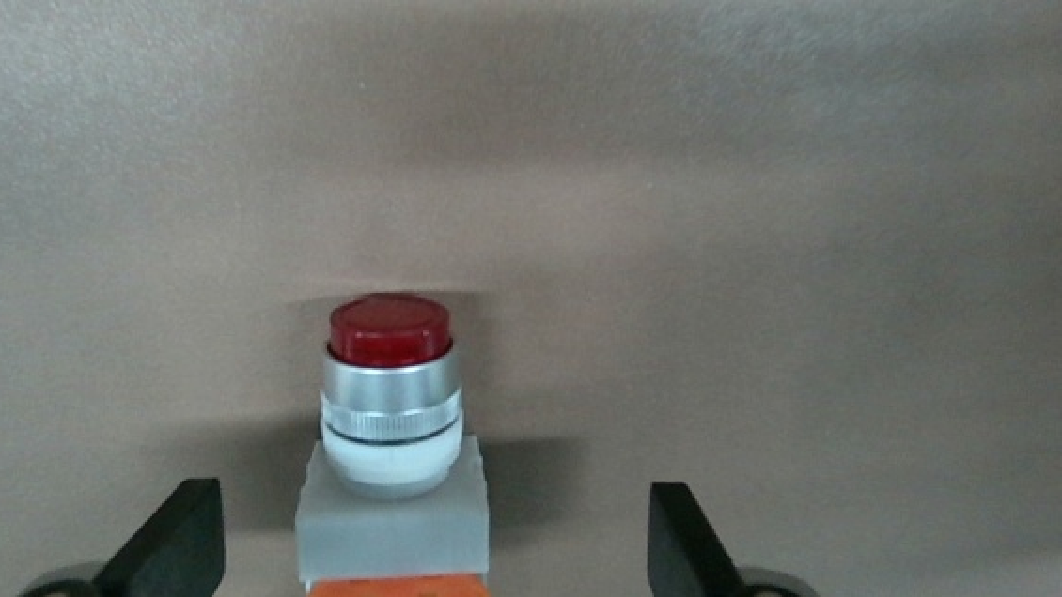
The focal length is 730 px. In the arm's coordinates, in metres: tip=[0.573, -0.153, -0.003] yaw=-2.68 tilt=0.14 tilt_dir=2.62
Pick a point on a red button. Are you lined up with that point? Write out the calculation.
Red button: at (391, 494)
Going straight down, the gripper lands at: (435, 523)
Gap right in the picture: about -0.008 m
Gap up in the picture: about 0.021 m
Picture right, in the arm's axes = (cos(yaw), sin(yaw)) = (cos(-2.68), sin(-2.68)) = (-0.895, -0.445)
Picture up, in the arm's axes = (-sin(yaw), cos(yaw)) = (0.445, -0.895)
Move = gap right * picture right + gap up * picture up = -0.008 * (-0.895, -0.445) + 0.021 * (0.445, -0.895) = (0.017, -0.015) m
New position = tip + move = (0.573, -0.153) + (0.017, -0.015) = (0.590, -0.168) m
Length of the move = sqrt(0.017^2 + (-0.015)^2) = 0.023 m
Lined up (within 0.02 m)? 0.023 >= 0.02, so no
